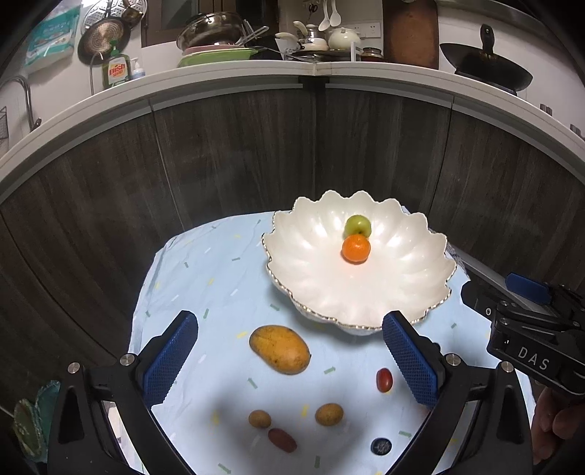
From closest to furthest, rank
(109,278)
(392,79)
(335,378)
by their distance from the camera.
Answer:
(335,378) < (392,79) < (109,278)

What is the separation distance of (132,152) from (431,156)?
61.3 centimetres

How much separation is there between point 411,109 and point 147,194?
1.935 ft

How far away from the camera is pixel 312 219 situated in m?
0.39

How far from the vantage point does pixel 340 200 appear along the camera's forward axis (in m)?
0.40

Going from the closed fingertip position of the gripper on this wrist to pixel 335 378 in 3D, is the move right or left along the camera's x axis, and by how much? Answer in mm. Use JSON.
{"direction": "right", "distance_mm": 53}

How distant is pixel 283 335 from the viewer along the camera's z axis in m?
0.23

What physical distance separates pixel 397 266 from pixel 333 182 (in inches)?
15.75

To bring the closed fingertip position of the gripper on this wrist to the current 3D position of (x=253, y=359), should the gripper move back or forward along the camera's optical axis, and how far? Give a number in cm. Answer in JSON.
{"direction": "forward", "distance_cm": 11.2}

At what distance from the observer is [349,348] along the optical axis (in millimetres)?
248

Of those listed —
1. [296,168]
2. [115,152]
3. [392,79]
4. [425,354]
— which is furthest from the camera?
[296,168]

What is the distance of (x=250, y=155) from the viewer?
514mm

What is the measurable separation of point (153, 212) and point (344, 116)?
52.3cm

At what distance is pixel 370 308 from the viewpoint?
0.28 metres

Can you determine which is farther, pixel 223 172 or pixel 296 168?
pixel 296 168

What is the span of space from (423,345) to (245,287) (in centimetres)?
28.4

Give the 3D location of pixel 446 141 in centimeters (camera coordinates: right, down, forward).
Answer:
(32.9, -22.2, 34.3)

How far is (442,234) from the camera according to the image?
11.64 inches

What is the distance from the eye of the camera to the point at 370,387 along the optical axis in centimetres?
20.6

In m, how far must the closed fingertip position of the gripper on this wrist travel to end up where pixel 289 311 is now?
0.17

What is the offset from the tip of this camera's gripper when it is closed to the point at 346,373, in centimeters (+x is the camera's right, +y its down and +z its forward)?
(6.6, 11.0, 9.3)

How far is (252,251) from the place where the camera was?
0.39 meters

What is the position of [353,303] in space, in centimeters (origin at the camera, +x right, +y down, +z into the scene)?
(8.7, 7.5, 29.2)

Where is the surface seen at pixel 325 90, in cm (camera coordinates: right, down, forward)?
(10.1, -43.3, 50.1)

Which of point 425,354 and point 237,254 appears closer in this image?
point 425,354

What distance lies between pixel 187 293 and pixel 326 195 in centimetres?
29.2
